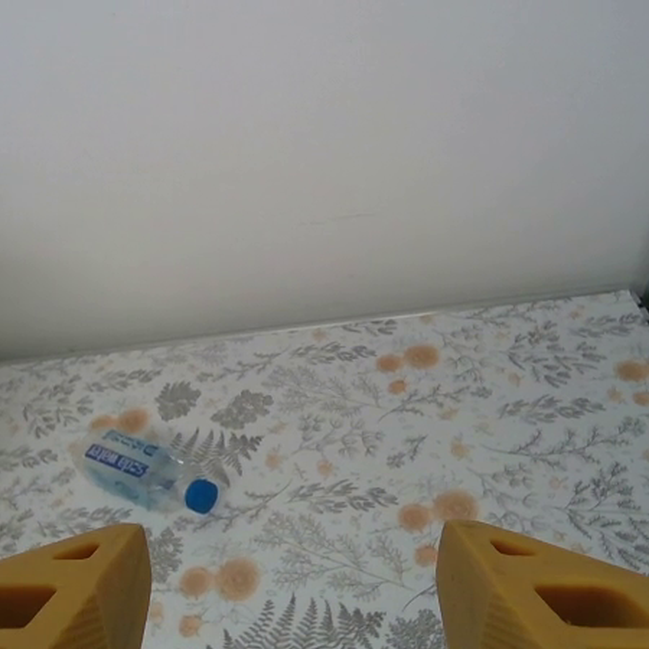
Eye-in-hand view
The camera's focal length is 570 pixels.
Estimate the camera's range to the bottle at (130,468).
571 mm.
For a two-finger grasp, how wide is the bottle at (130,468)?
Roughly 64 mm.
